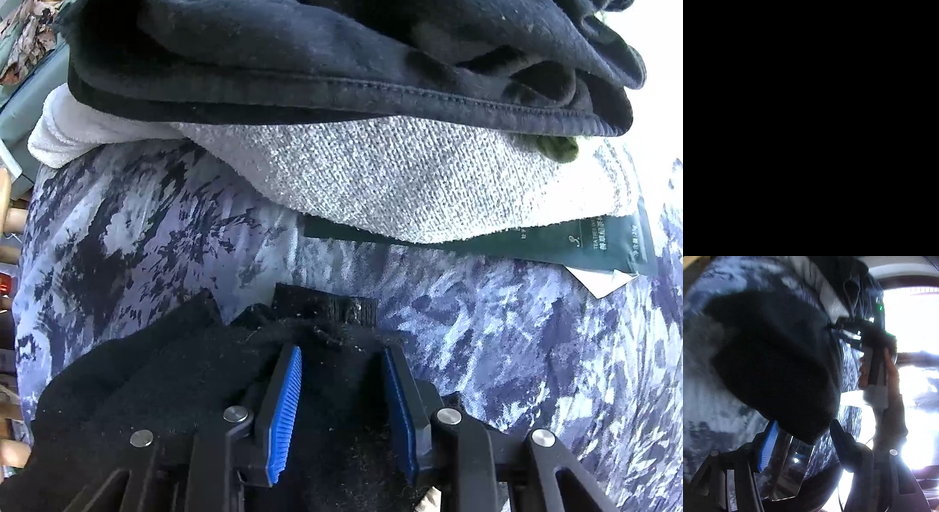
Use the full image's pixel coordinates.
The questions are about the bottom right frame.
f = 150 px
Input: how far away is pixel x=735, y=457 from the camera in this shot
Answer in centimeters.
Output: 6.0 centimeters
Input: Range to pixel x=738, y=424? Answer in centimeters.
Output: 13.2 centimeters
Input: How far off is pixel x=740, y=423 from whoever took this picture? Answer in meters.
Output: 0.134 meters
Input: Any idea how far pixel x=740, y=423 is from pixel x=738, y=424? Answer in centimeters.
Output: 0.2 centimeters
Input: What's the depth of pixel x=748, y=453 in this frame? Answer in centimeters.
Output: 6.4 centimeters
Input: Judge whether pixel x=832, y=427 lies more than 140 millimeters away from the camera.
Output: no
